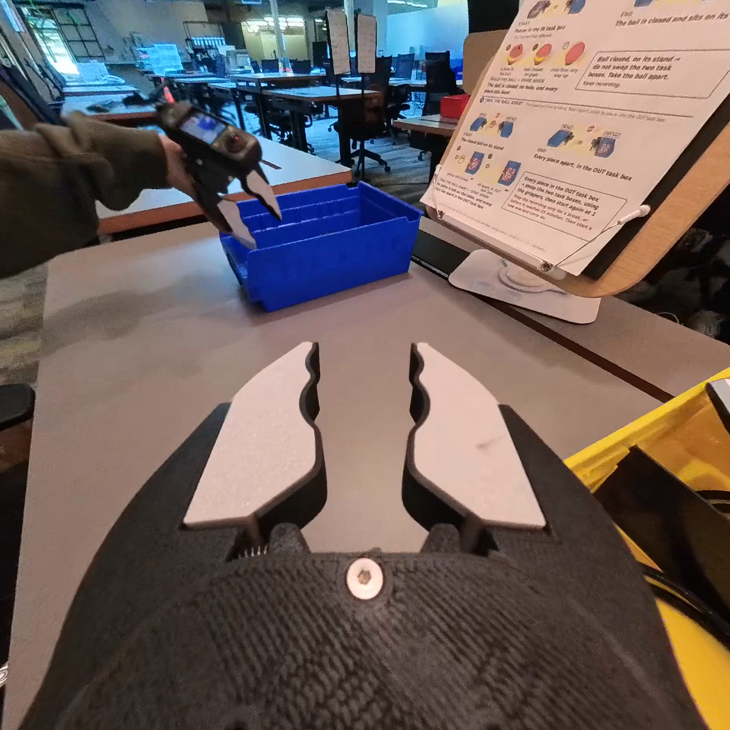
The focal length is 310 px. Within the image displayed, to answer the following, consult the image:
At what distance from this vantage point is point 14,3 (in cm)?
397.6

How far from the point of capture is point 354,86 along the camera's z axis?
331.5 centimetres

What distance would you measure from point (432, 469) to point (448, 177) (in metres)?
0.52

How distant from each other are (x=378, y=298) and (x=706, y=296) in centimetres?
199.9

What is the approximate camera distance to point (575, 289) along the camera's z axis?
0.35 meters

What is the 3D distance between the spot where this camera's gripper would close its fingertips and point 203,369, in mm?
316

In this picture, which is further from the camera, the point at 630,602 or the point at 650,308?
the point at 650,308

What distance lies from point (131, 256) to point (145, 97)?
3.09m

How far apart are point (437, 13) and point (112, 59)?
4891 mm

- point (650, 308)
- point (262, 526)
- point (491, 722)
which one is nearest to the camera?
point (491, 722)

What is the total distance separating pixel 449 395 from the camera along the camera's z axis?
9.6 cm

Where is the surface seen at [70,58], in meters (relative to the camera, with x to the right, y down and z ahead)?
(-4.040, -4.207, 4.201)

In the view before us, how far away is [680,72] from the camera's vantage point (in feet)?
0.92

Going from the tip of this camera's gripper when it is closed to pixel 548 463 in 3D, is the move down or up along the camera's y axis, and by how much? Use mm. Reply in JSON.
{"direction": "down", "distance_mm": 32}

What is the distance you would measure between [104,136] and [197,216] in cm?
45.6

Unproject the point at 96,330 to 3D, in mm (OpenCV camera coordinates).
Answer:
(-391, -50, 445)

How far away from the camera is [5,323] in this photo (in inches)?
66.33

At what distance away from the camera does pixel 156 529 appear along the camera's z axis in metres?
0.06

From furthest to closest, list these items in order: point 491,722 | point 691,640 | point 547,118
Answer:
point 547,118 > point 691,640 > point 491,722

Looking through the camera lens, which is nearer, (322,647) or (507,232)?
(322,647)

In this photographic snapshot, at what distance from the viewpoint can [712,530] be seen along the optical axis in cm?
18.7

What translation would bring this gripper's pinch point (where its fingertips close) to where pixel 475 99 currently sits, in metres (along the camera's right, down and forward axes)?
(0.159, -0.374, 0.296)

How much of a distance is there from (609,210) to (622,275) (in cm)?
6.9

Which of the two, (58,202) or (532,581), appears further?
(58,202)

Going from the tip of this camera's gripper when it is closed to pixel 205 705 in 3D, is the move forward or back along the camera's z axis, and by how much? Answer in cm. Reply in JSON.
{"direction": "back", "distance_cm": 10.6}

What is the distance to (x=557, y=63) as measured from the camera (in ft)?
1.18

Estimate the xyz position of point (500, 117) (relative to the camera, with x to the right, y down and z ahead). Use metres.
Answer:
(0.182, -0.332, 0.411)
